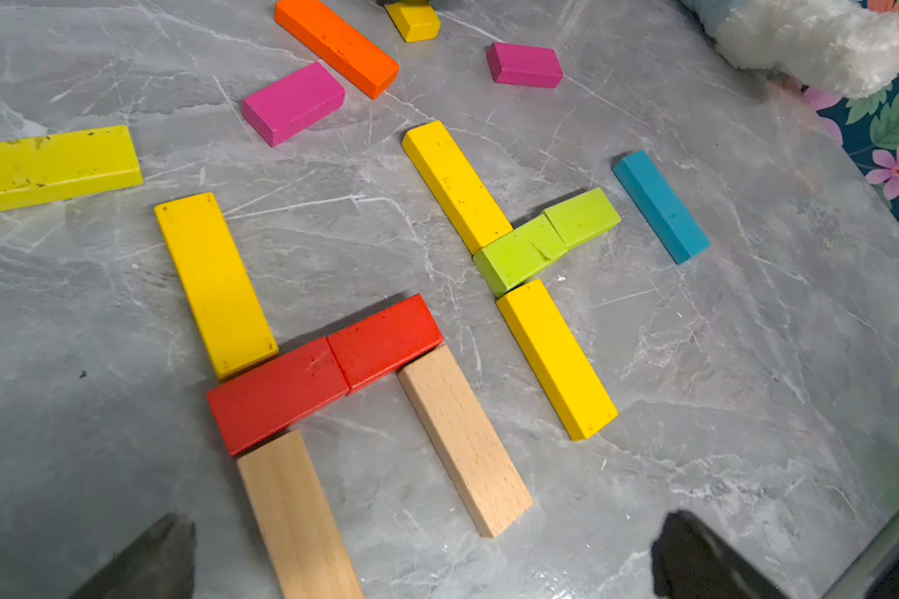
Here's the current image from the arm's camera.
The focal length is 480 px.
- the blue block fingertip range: 343 millimetres
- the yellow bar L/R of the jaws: left
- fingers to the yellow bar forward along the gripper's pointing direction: 147 millimetres
